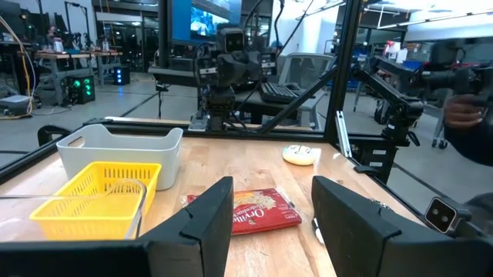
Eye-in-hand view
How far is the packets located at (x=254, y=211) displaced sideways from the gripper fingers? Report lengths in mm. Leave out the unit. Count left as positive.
2
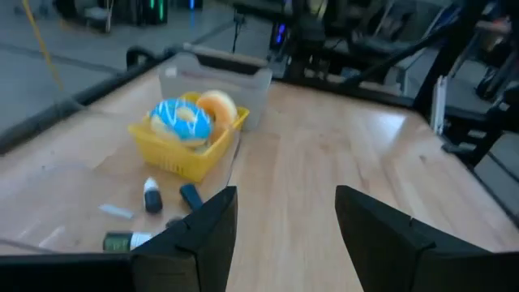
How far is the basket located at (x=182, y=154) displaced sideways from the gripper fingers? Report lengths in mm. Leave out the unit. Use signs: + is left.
108
